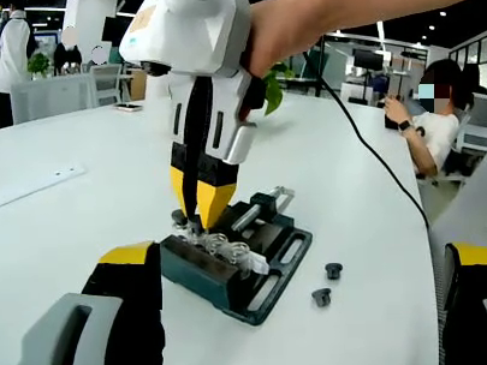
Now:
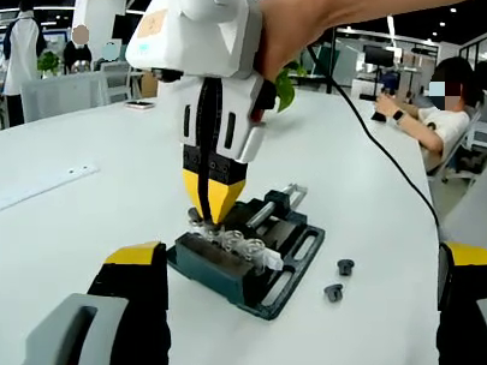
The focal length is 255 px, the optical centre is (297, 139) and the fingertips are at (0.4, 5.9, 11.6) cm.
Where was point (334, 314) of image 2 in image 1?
[322, 319]
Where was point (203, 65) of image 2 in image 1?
[189, 60]
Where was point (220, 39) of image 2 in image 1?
[205, 33]
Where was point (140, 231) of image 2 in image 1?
[126, 232]
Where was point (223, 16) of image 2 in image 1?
[205, 10]
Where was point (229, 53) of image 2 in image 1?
[212, 47]
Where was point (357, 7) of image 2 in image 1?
[351, 10]
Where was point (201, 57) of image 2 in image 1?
[187, 51]
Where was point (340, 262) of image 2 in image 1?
[328, 266]
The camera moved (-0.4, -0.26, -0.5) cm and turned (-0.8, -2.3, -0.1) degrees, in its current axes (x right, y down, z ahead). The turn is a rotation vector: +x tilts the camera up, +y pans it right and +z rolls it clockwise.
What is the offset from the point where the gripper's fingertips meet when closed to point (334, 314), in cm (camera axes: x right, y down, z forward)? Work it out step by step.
Match in image 1: (322, 319)
Lens distortion: too large to triangulate
Estimated depth ~ 19.8 cm
Right of the camera ~ 3.5 cm
Down from the camera ~ 16.7 cm
From the fingertips = (right, down, depth) - fingertips = (3.5, 16.7, 19.8) - (0.4, 5.9, 11.6) = (3.1, 10.8, 8.2) cm
Would closing now pinch that exact spot? no
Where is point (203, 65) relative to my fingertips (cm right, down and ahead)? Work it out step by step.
Match in image 1: (189, 60)
Lens distortion: too large to triangulate
Estimated depth ~ 13.5 cm
Right of the camera ~ -5.3 cm
Down from the camera ~ -4.2 cm
From the fingertips = (right, down, depth) - fingertips = (-5.3, -4.2, 13.5) - (0.4, 5.9, 11.6) = (-5.7, -10.1, 1.9) cm
Would closing now pinch that exact spot? no
